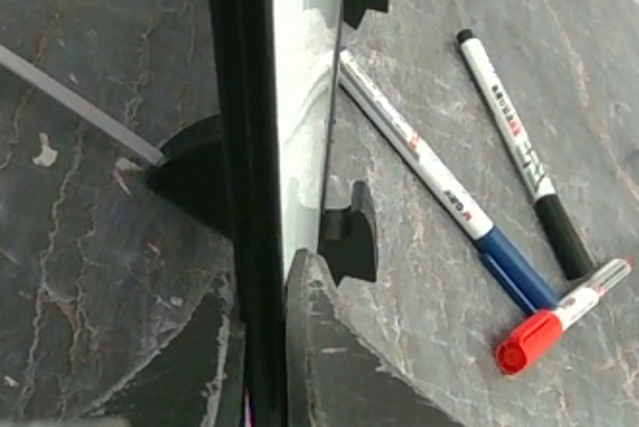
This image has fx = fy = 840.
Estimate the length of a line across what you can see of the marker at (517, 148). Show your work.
True size ≈ 13.5 cm
Edges: (459, 34), (583, 275)
Size in the image = √((583 - 459)² + (275 - 34)²) = 271 px
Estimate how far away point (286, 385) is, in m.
0.092
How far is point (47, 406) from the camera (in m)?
0.184
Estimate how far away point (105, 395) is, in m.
0.194
